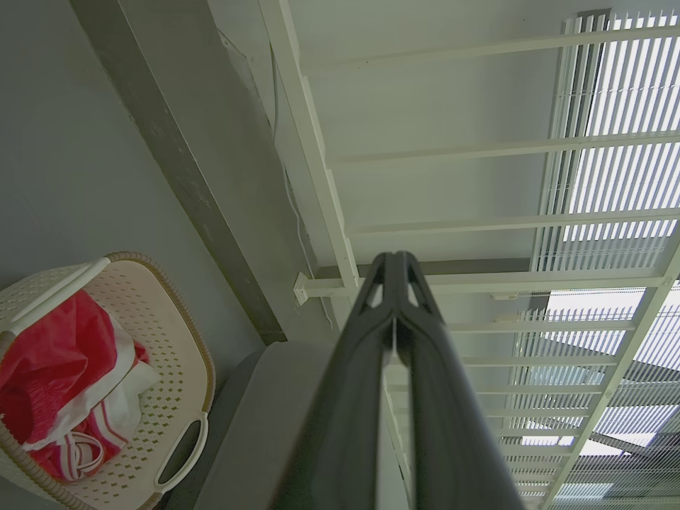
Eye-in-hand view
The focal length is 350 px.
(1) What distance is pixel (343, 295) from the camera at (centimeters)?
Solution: 101.5 cm
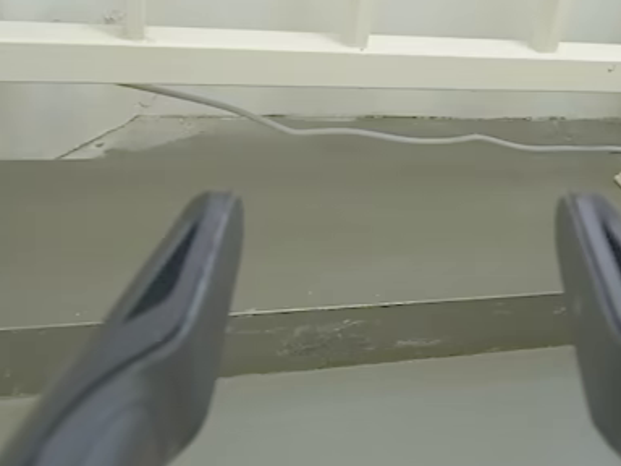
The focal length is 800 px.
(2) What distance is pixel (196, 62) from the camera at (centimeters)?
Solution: 67.1 cm
